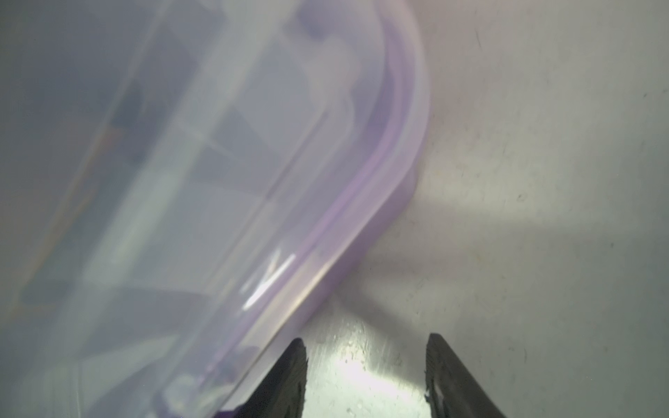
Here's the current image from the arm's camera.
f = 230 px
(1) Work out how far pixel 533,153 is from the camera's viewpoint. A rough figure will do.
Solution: I'd say 10 centimeters.
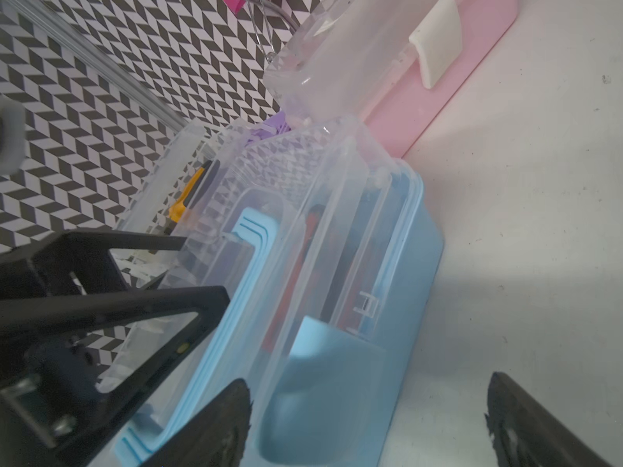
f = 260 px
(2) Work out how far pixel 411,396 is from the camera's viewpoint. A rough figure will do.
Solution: I'd say 17 centimeters.
